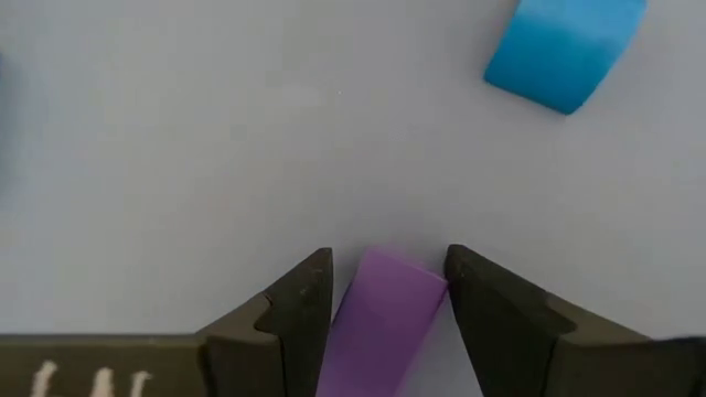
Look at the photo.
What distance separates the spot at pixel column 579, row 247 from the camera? 10.2cm
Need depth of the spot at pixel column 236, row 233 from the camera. 11.1cm
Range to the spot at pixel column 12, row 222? 11.8cm
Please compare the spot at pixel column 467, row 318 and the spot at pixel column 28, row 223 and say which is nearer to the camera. the spot at pixel column 467, row 318
